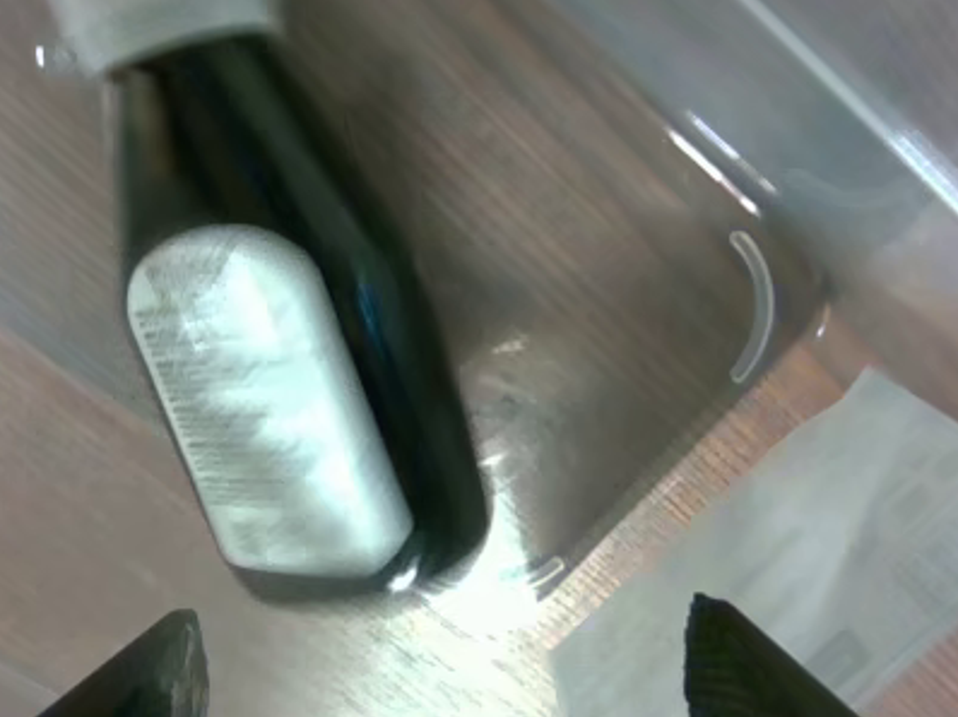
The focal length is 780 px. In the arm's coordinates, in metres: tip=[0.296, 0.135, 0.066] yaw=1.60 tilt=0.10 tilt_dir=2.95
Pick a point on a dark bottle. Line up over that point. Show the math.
Dark bottle: at (280, 313)
Where the gripper would land: (409, 515)
Offset right in the picture ≈ -0.019 m
Offset up in the picture ≈ 0.034 m
Picture right, in the arm's axes = (cos(yaw), sin(yaw)) = (cos(1.60), sin(1.60)) = (-0.029, 1.000)
Picture up, in the arm's axes = (-sin(yaw), cos(yaw)) = (-1.000, -0.029)
Move = offset right × picture right + offset up × picture up = -0.019 × (-0.029, 1.000) + 0.034 × (-1.000, -0.029) = (-0.033, -0.020) m
Goal = tip + move = (0.296, 0.135) + (-0.033, -0.020) = (0.263, 0.115) m
Length of the move = √((-0.033)² + (-0.020)²) = 0.039 m
Lined up before moving (within 0.02 m)? 0.039 ≥ 0.02, so no
